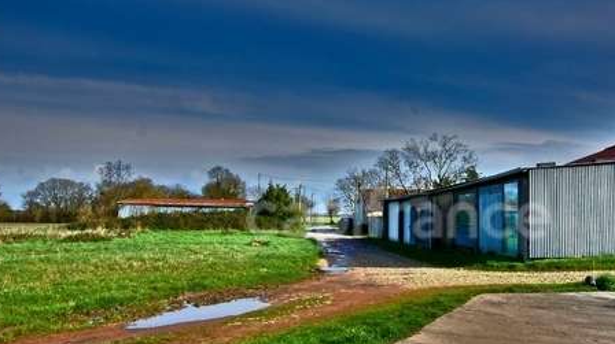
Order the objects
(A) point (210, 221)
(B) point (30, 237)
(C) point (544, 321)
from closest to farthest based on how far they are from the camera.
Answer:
(C) point (544, 321) < (B) point (30, 237) < (A) point (210, 221)

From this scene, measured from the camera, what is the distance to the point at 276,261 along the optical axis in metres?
21.6

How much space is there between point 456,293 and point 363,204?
55.7m

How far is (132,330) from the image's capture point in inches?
373

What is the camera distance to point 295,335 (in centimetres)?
798

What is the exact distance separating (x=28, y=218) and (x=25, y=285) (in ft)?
178

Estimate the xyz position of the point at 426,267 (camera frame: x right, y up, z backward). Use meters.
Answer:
(4.07, -3.29, -19.18)

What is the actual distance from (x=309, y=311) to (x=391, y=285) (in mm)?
4191

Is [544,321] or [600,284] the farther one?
[600,284]

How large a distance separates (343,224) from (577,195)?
170 ft

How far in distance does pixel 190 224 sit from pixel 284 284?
43837 mm

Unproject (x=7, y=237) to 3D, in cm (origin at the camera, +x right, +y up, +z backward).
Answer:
(-1751, -395, -3746)

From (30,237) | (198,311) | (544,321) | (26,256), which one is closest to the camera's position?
(544,321)

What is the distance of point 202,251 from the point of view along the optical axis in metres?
27.6

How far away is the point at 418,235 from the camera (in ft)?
108

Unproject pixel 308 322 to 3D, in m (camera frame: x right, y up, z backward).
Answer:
(0.04, -2.41, -9.25)

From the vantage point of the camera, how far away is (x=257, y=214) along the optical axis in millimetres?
62080

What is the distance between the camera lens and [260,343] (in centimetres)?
750

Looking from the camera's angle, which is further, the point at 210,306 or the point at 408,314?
the point at 210,306

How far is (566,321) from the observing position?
831 cm

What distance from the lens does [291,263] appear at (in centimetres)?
2053

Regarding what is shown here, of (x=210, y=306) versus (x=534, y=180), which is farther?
(x=534, y=180)

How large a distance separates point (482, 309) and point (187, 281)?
328 inches
